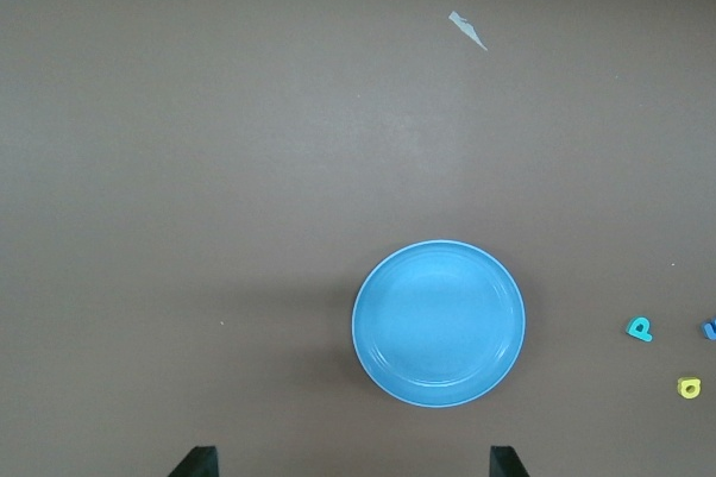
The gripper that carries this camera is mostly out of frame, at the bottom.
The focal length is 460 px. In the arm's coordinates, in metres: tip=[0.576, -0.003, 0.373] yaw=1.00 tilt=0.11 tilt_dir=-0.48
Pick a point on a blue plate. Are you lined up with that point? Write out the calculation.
Blue plate: at (438, 322)
Spot straight below the gripper: (371, 274)
Error right in the picture ≈ 0.076 m
Error up in the picture ≈ -0.062 m
Picture right, in the arm's axes = (cos(yaw), sin(yaw)) = (cos(1.00), sin(1.00)) = (0.540, 0.841)
Picture up, in the arm's axes = (-sin(yaw), cos(yaw)) = (-0.841, 0.540)
Move = error right × picture right + error up × picture up = 0.076 × (0.540, 0.841) + (-0.062) × (-0.841, 0.540) = (0.093, 0.030) m
Goal = tip + move = (0.576, -0.003) + (0.093, 0.030) = (0.669, 0.027) m
Length of the move = √(0.093² + 0.030²) = 0.098 m
Lined up (within 0.02 m)? 0.098 ≥ 0.02, so no
